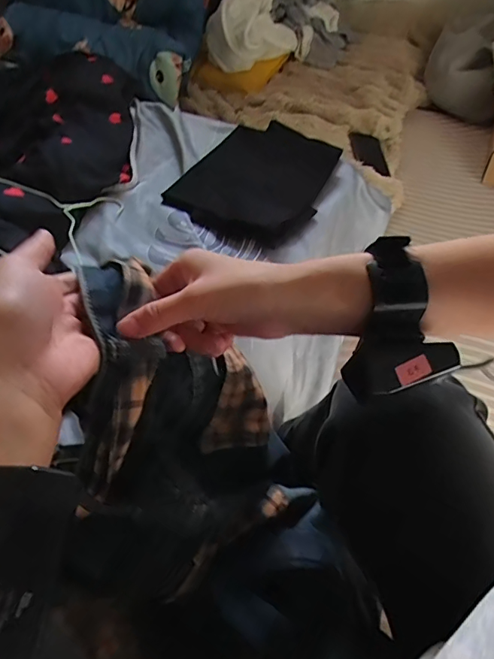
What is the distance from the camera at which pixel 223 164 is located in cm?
84.1

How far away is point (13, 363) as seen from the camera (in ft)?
0.658

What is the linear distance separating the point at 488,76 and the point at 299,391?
94.9 centimetres

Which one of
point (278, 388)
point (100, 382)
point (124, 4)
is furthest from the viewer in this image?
point (124, 4)

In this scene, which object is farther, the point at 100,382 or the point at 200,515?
the point at 200,515

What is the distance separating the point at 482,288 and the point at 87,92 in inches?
37.88

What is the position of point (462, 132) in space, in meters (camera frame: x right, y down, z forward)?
(0.570, -0.520, 1.191)

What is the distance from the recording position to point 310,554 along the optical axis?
43.7cm

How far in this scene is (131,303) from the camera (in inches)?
11.70

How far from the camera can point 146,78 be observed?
3.794 ft

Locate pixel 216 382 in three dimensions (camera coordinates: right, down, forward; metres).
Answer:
(-0.023, 0.041, 0.362)

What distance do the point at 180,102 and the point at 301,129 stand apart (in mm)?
348

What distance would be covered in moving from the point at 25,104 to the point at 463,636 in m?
1.126

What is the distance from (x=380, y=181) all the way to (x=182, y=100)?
0.581 m

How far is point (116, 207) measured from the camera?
2.664ft

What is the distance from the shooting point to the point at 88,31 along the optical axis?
120.2 centimetres

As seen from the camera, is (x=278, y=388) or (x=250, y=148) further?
(x=250, y=148)

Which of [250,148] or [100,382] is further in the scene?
[250,148]

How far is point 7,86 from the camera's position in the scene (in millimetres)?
1008

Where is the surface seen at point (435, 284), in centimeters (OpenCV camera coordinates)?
(11.7, -2.8, 28.5)

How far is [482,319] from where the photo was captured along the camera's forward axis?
296mm

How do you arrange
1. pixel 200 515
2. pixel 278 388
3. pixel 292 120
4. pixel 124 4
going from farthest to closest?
pixel 124 4 > pixel 292 120 > pixel 278 388 > pixel 200 515

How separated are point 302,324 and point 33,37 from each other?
1.284 meters
